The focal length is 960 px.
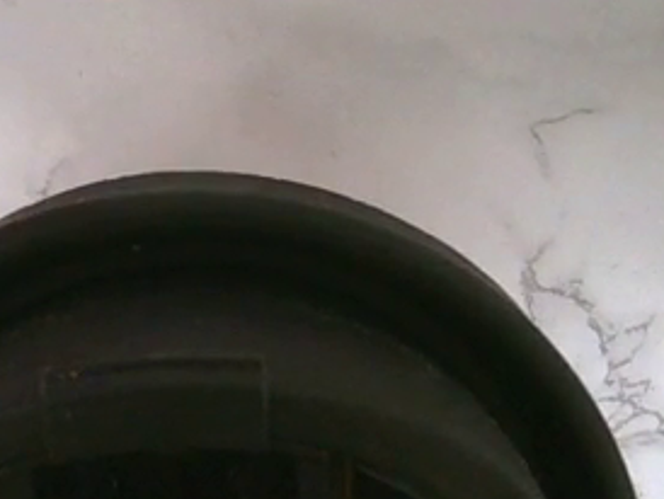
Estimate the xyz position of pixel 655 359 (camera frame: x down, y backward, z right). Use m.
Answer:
(0.024, -0.212, 0.067)

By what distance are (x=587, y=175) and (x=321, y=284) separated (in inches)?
5.11

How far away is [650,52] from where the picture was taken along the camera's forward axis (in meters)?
0.209

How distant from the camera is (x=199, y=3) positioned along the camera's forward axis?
0.195 metres

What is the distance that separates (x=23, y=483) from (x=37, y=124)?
13.1 centimetres

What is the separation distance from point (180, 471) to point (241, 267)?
0.021 m

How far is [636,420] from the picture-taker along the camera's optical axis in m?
0.212

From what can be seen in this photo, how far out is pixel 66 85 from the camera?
0.191 m

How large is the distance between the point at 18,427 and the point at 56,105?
0.134m

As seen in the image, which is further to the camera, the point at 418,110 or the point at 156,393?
the point at 418,110

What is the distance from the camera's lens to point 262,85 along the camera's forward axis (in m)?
0.197

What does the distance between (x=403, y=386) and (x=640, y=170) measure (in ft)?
0.481

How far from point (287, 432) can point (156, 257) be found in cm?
2.5

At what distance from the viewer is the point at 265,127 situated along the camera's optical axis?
0.649 ft

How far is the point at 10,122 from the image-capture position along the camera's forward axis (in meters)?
0.190

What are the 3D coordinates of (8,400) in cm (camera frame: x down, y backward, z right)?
(1.1, -6.9, -2.4)

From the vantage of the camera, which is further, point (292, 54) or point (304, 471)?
point (292, 54)

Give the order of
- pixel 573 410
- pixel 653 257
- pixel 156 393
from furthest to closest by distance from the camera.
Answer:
1. pixel 653 257
2. pixel 573 410
3. pixel 156 393

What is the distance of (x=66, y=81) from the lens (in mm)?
191

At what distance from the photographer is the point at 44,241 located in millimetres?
86

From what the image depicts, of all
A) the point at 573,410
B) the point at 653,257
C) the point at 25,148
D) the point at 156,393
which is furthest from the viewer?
the point at 653,257

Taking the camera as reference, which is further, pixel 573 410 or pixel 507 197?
pixel 507 197

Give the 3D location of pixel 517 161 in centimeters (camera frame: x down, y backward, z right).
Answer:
(-1.7, -20.6, 3.7)
